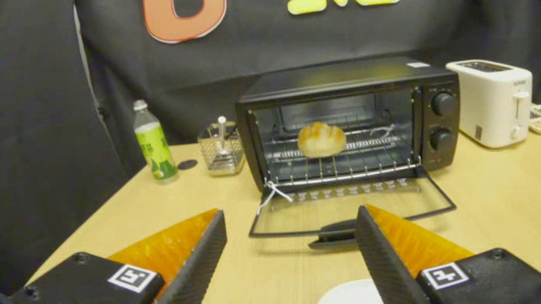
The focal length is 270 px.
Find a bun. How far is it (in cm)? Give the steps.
Position in the image: (321, 140)
Endpoints: (297, 140), (346, 140)
Size in pixels = 346 - 297 = 49 px
True size ≈ 7.4 cm
Distance from the camera = focal length * true size / size in pixels = 270 * 7.4 / 49 = 40.8 cm
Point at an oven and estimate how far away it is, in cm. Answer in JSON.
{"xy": [353, 124], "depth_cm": 56.8}
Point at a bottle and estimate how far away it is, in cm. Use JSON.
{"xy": [154, 141], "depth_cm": 50.2}
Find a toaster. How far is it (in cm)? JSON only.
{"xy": [493, 101], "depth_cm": 37.4}
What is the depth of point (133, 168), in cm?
84.9
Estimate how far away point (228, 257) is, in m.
0.294
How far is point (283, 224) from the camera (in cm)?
34.8
